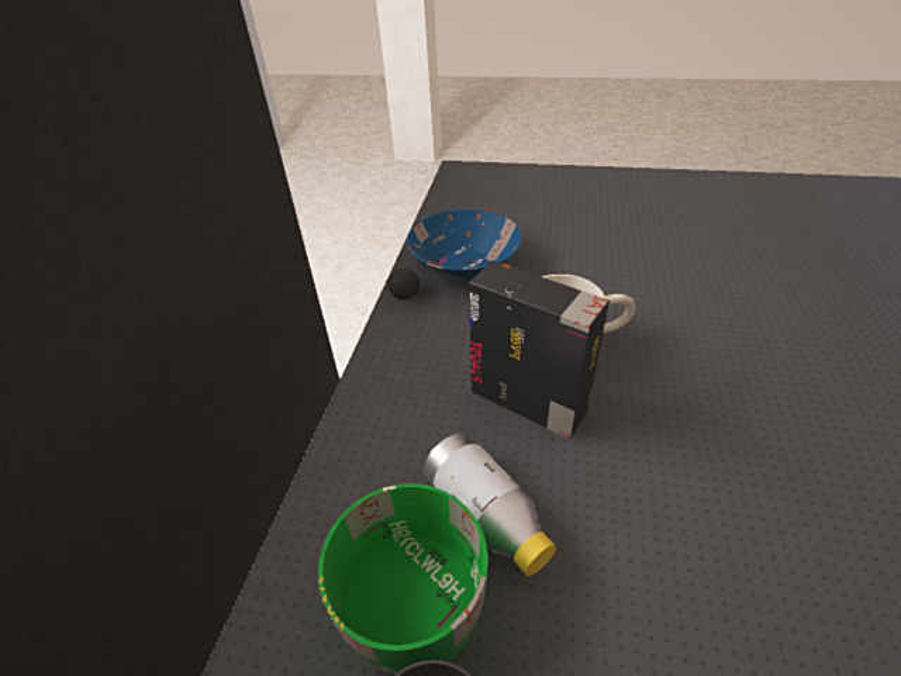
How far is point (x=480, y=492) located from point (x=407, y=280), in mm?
312 mm

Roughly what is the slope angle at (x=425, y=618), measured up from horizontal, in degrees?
0 degrees

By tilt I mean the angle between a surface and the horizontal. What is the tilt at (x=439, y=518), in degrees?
85 degrees

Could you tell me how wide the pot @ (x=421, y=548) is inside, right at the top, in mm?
106 mm

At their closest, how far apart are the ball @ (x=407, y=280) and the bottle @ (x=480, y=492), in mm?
241 mm

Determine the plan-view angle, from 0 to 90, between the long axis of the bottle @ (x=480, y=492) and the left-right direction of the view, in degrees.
54 degrees

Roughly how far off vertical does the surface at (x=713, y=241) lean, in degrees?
90 degrees

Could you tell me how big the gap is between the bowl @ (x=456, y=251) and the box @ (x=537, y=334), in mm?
124 mm

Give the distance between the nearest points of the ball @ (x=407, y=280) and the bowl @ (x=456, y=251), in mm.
14 mm

